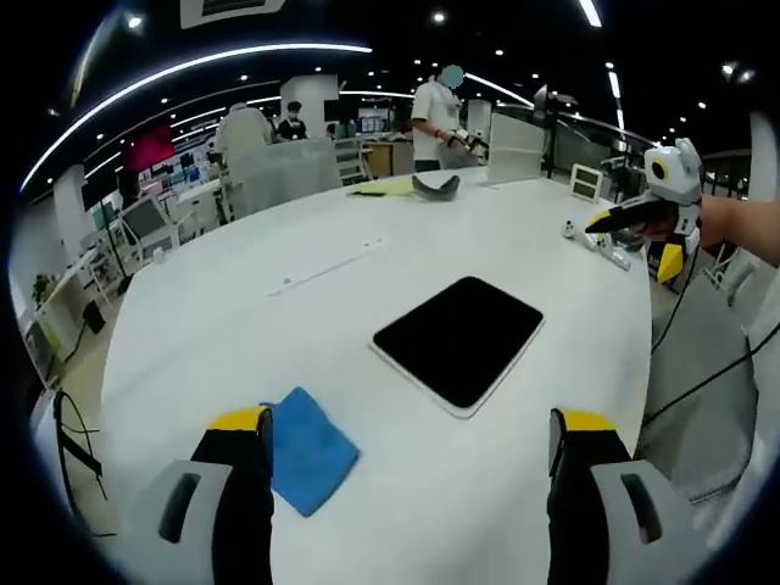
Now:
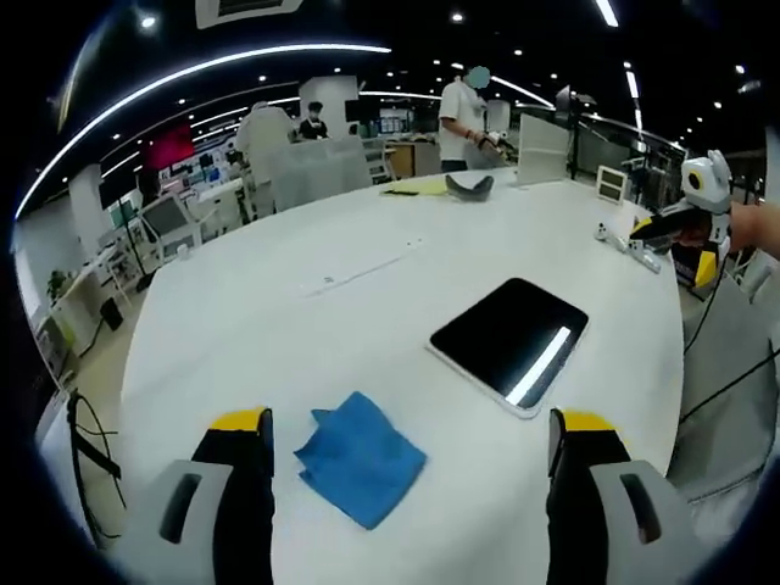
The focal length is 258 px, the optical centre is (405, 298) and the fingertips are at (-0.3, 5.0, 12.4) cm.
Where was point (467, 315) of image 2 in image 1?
[413, 313]
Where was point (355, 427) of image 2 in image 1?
[296, 420]
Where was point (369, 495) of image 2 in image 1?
[307, 484]
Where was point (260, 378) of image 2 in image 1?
[224, 376]
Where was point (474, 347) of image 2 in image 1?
[417, 346]
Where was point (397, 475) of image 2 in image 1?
[333, 467]
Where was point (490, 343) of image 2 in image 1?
[435, 342]
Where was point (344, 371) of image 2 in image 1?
[294, 368]
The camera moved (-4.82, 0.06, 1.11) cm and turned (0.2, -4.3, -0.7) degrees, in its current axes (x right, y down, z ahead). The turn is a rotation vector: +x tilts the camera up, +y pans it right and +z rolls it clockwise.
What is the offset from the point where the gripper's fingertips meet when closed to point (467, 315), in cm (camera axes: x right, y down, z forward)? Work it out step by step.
Match in image 1: (413, 313)
Lens distortion: small
With the camera's turn undone = (413, 313) rotated by (-0.2, 4.3, 0.7) degrees = (432, 314)
Disparity in x = 432 - 467 = -35 px
Pixels from centre = 432 - 405 = 27 px
Depth = (focal length * move right - pixels from centre * move ahead) / disparity = (258 * (-4.82) - 27 * 1.11) / (-35) = (-1243.56 - 29.97) / (-35) = -1273.53 / (-35) = 36.4 cm
Right of the camera: about 8.9 cm
Down from the camera: about 2.4 cm
Offset = (right, down, depth) - fingertips = (8.9, 2.4, 36.4) - (-0.3, 5.0, 12.4) = (9.2, -2.6, 24.0) cm
Is that point where the fingertips would close? no
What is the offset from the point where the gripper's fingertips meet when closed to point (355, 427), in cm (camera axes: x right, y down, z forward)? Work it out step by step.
Match in image 1: (296, 420)
Lens distortion: too large to triangulate
Estimated depth: about 21.9 cm
Right of the camera: about -4.7 cm
Down from the camera: about 12.2 cm
Offset = (right, down, depth) - fingertips = (-4.7, 12.2, 21.9) - (-0.3, 5.0, 12.4) = (-4.4, 7.2, 9.5) cm
Is that point where the fingertips would close? no
